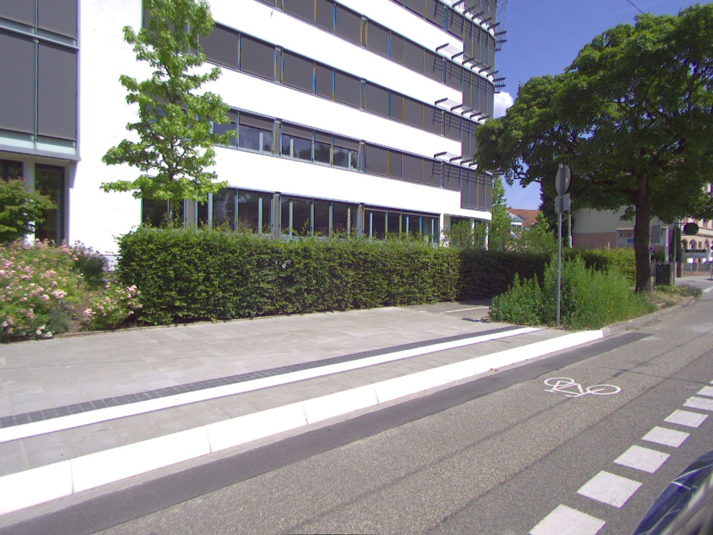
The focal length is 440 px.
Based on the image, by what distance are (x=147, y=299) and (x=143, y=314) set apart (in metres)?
0.30

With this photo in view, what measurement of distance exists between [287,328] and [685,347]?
23.1 ft

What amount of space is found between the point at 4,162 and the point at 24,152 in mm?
1507

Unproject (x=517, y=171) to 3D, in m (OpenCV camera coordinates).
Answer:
(7.16, -4.12, 20.21)

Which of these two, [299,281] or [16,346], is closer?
[16,346]

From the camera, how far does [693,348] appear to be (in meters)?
7.99

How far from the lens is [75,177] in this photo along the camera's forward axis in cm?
1382

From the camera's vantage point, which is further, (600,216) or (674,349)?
(600,216)

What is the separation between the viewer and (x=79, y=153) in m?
13.9

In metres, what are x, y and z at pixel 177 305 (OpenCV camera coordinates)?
(-3.57, 0.73, 8.64)

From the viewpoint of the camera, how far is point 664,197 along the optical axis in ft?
57.1

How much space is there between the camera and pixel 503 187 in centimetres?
3630

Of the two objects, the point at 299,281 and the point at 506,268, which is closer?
the point at 299,281

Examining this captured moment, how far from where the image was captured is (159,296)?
8205 millimetres

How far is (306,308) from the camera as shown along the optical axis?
1061 cm

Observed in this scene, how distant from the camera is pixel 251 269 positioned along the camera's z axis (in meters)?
9.35

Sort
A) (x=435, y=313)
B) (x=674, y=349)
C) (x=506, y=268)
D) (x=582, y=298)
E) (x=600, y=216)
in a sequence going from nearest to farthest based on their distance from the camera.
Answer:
(x=674, y=349), (x=582, y=298), (x=435, y=313), (x=506, y=268), (x=600, y=216)

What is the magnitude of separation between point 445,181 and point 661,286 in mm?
12165

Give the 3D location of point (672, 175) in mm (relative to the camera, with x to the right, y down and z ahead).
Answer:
(12439, -3480, 18237)

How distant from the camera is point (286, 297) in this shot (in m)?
11.0

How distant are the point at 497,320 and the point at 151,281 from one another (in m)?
7.45

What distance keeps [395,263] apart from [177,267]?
6.28 m

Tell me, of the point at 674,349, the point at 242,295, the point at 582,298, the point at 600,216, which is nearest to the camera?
the point at 674,349
